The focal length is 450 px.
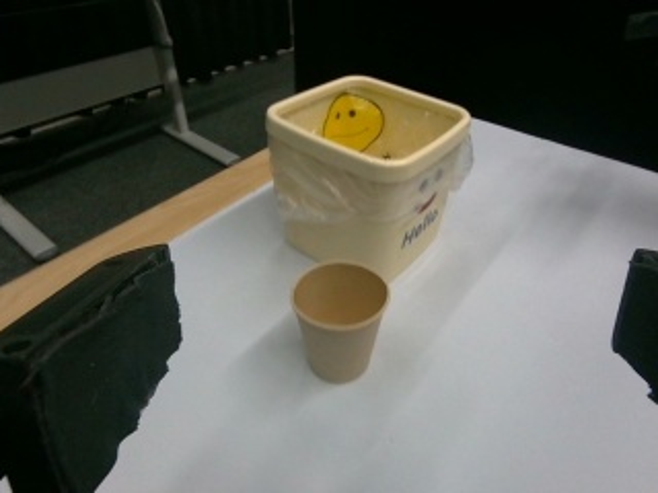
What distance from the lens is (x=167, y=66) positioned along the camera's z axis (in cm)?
187.5

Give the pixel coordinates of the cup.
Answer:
(340, 317)

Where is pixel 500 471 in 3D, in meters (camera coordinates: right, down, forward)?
(0.124, 0.163, 0.314)

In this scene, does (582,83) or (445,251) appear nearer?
(445,251)

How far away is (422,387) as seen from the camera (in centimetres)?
36.9

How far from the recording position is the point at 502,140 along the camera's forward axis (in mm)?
718

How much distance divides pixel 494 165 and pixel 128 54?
167.3cm

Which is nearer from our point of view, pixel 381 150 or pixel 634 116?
pixel 381 150

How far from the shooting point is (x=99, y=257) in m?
0.511

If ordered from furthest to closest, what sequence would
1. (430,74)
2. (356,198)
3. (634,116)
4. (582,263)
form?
1. (430,74)
2. (634,116)
3. (582,263)
4. (356,198)

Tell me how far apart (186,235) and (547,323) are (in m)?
0.400

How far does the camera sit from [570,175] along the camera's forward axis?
2.075 feet

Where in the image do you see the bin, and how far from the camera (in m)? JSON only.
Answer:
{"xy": [371, 171], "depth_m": 0.363}

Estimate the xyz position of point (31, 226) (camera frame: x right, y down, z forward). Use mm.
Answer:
(-984, -65, 1532)

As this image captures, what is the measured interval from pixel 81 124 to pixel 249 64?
46.31 inches

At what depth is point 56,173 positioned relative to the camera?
1.870 metres

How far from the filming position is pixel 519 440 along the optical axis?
33.2 cm

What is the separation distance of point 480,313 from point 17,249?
5.224 feet

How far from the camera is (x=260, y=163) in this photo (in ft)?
2.264
